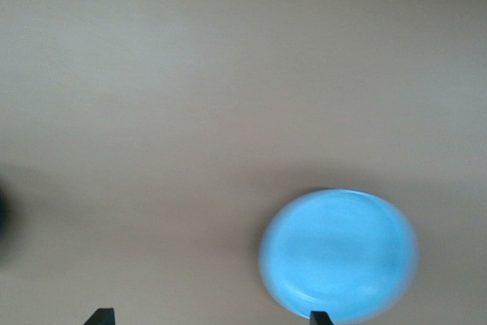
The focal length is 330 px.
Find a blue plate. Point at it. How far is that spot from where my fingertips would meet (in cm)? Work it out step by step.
Where the fingertips would meet: at (215, 316), depth ≈ 16.4 cm
Blue plate: at (338, 252), depth ≈ 47.1 cm
Forward = object depth − fingertip depth = 47.1 − 16.4 = 30.7 cm
Right of the fingertips ≈ 15.6 cm
Down from the fingertips ≈ 2.1 cm
Total distance = √(forward² + right² + down²) = √(30.7² + 15.6² + 2.1²) = 34.5 cm
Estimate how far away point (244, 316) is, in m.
0.510
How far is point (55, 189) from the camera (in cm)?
46.8
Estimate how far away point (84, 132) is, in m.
0.447
